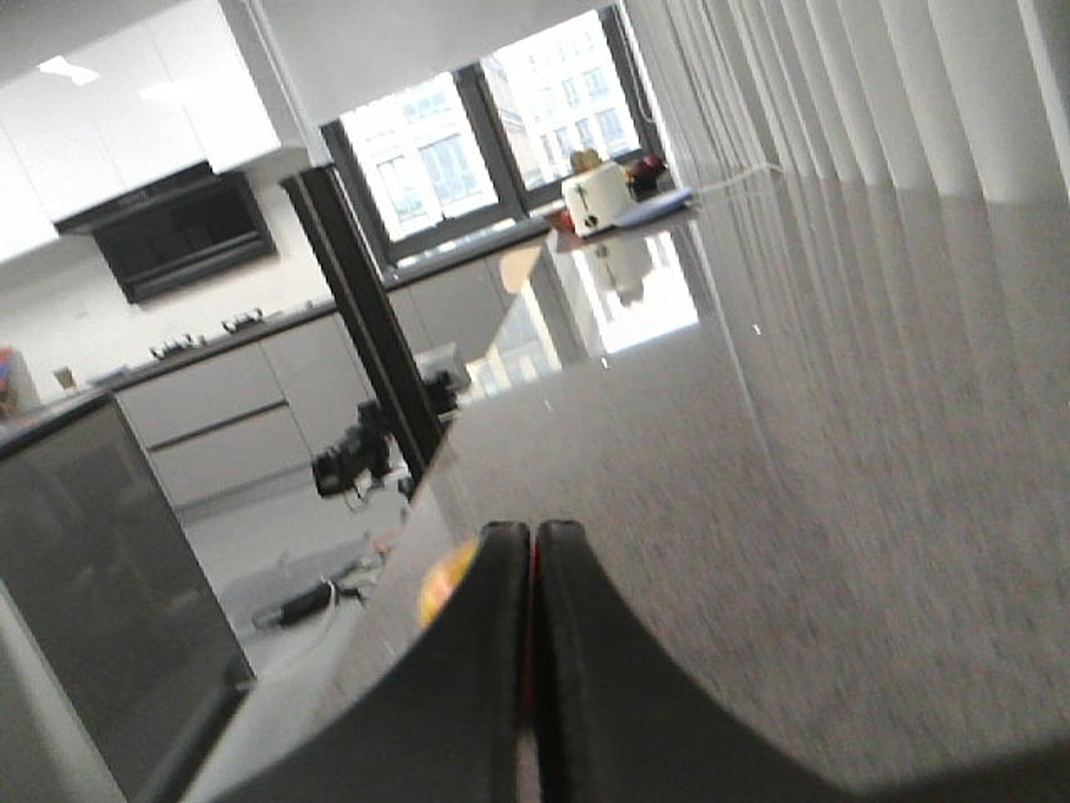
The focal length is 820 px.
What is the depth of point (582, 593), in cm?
9.6
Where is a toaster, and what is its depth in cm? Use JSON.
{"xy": [596, 196], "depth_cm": 224.9}
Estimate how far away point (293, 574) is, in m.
3.227
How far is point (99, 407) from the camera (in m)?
2.196
